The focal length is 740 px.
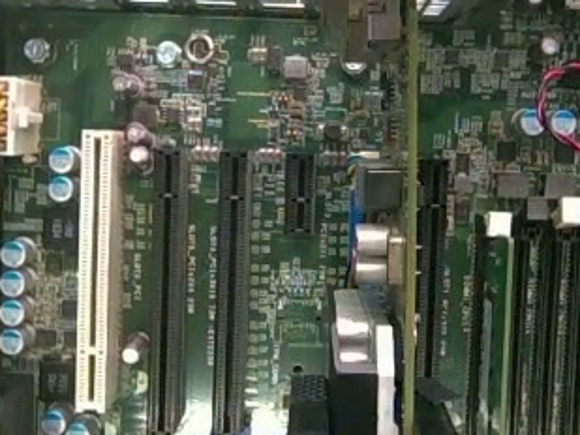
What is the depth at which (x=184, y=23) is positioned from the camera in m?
0.233

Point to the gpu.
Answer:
(366, 359)

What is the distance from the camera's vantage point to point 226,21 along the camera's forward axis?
0.761 feet

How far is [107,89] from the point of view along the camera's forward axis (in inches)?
9.26

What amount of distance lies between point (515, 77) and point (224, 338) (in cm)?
12.4

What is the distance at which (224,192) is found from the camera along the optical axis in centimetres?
23.5

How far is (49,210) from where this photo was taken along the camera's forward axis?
0.237 meters

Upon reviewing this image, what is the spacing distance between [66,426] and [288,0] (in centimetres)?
14.9

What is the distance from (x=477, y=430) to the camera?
0.776 ft

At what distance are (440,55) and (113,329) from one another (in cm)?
13.4

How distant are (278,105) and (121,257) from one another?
6.9 cm

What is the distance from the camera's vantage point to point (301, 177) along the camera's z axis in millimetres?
232

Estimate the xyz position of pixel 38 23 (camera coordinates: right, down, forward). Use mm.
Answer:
(-79, -62, 234)

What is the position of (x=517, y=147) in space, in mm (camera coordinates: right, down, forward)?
(72, -22, 230)

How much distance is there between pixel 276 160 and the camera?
234 mm
